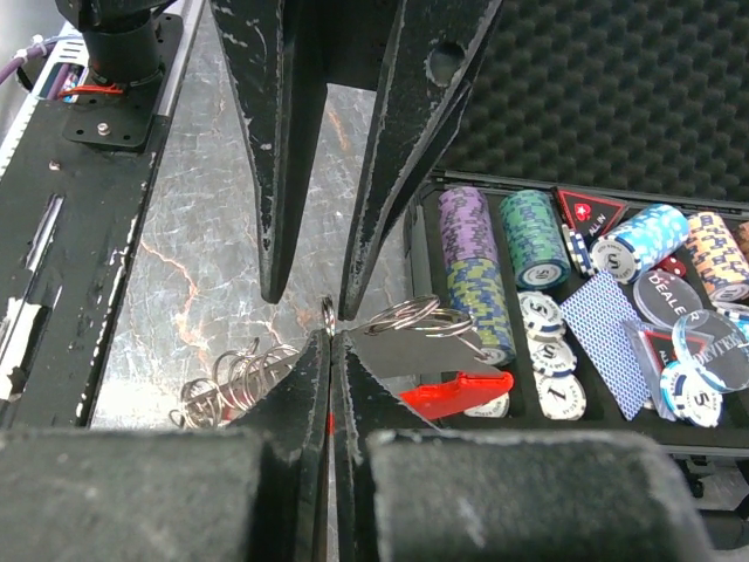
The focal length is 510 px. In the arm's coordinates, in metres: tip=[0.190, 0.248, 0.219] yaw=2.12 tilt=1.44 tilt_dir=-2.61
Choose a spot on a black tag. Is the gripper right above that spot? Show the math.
Black tag: at (592, 213)
Spot straight below the gripper: (284, 476)
Gap right in the image ≈ 0.231 m
Gap up in the image ≈ 0.196 m
Image right, in the arm's axes = (cos(yaw), sin(yaw)) = (cos(2.12), sin(2.12)) = (-0.522, 0.853)
Image up, in the arm's axes = (-sin(yaw), cos(yaw)) = (-0.853, -0.522)
Move = gap right × image right + gap up × image up = 0.231 × (-0.522, 0.853) + 0.196 × (-0.853, -0.522) = (-0.288, 0.095) m
Target = tip + move = (0.190, 0.248) + (-0.288, 0.095) = (-0.098, 0.343) m
Length of the move = √((-0.288)² + 0.095²) = 0.303 m
Lined up (within 0.02 m)? 0.303 ≥ 0.02, so no
